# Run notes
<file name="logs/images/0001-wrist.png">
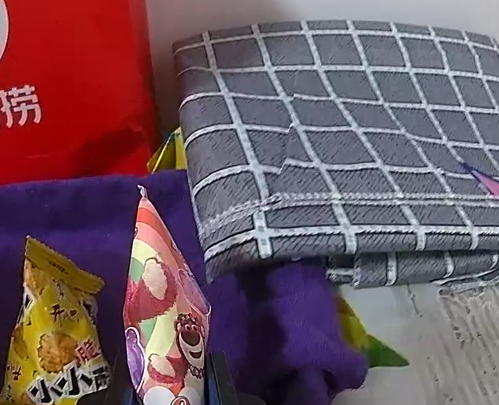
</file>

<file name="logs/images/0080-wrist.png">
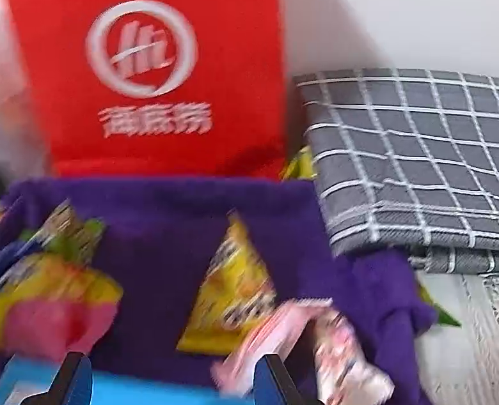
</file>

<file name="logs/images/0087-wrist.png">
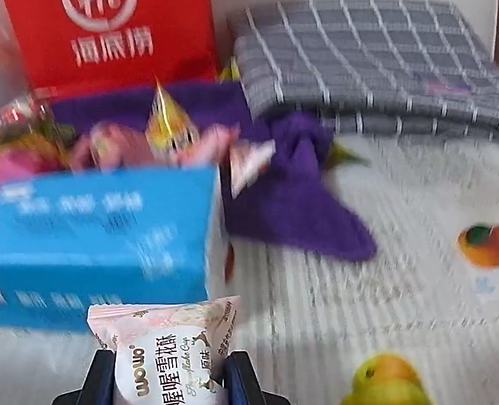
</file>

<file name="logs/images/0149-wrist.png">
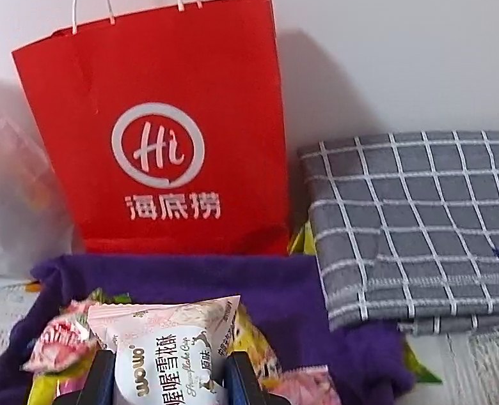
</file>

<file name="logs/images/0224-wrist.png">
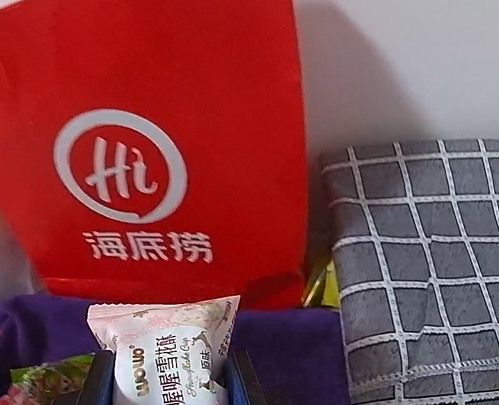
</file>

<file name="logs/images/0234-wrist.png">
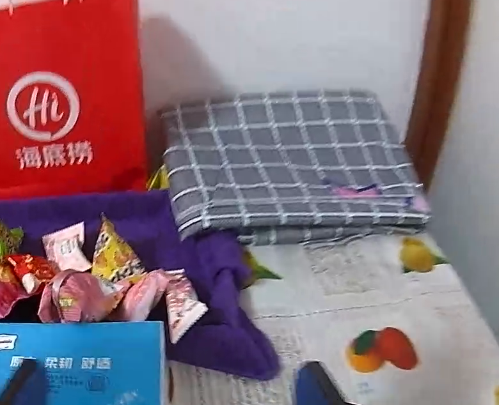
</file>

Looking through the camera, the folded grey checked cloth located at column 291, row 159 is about 0.527 meters away.
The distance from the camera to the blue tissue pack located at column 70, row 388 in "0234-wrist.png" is 0.229 meters.
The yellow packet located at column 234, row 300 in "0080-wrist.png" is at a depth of 0.234 meters.
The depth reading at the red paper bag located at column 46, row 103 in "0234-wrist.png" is 0.388 meters.
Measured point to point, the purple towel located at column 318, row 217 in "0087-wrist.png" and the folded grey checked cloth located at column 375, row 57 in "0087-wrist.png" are 0.277 meters apart.
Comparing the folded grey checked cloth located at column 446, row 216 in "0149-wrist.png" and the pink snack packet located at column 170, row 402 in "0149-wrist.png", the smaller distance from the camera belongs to the pink snack packet.
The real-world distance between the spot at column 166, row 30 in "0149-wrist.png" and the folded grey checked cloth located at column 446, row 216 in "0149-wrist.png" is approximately 0.326 meters.
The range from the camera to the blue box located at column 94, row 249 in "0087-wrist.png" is 0.179 meters.
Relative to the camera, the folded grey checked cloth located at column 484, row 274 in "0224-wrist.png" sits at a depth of 0.265 meters.
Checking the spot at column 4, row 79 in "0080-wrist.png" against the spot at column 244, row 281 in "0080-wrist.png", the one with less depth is the spot at column 244, row 281 in "0080-wrist.png".
